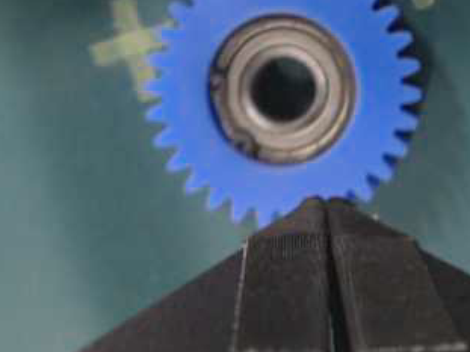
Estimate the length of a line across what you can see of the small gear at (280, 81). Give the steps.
True span ≈ 5.9 cm
Endpoints: (146, 114), (402, 53)
Span in pixels = √((402 − 146)² + (114 − 53)²) = 263 px
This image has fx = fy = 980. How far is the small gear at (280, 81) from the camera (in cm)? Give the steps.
Depth = focal length × true span ÷ span in pixels = 980 × 5.9 ÷ 263 = 22.0 cm
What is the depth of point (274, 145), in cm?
22.4
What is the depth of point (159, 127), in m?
0.240
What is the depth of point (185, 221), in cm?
24.2
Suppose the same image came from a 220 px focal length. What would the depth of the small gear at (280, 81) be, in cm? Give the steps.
Depth = focal length × true span ÷ span in pixels = 220 × 5.9 ÷ 263 = 4.9 cm
